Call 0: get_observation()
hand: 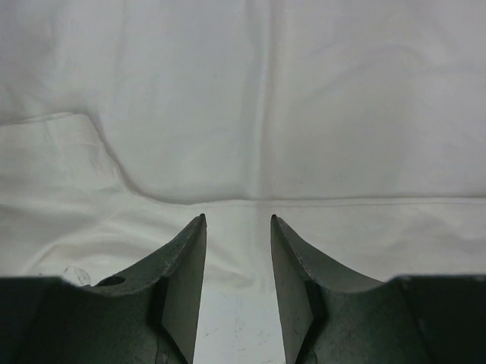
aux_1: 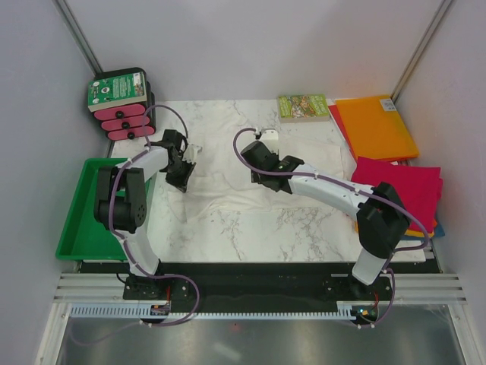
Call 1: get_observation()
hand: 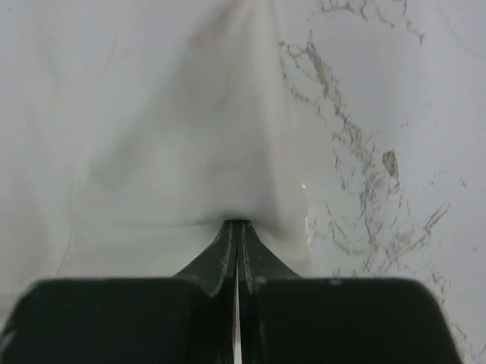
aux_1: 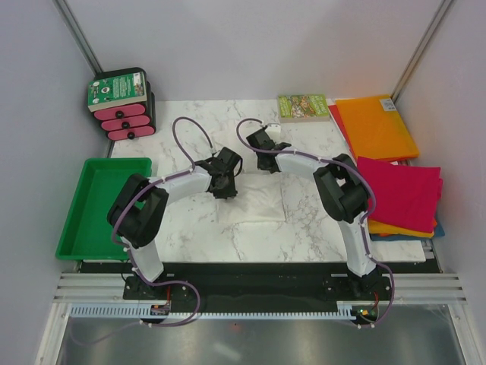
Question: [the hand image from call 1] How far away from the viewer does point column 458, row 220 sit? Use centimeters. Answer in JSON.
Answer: {"estimate_cm": 15.7}

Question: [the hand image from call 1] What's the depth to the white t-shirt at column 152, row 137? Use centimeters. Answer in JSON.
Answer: {"estimate_cm": 14.7}

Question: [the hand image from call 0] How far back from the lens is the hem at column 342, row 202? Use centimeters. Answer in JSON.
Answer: {"estimate_cm": 26.3}

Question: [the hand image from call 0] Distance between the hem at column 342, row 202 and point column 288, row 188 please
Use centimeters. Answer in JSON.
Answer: {"estimate_cm": 4.9}

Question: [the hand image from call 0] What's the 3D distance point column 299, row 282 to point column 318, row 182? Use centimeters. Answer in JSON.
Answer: {"estimate_cm": 19.5}

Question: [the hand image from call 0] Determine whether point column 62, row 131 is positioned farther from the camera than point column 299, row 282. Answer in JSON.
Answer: {"estimate": true}

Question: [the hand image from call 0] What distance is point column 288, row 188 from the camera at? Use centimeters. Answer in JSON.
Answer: {"estimate_cm": 26.4}

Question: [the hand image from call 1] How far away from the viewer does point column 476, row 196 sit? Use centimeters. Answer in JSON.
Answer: {"estimate_cm": 15.5}

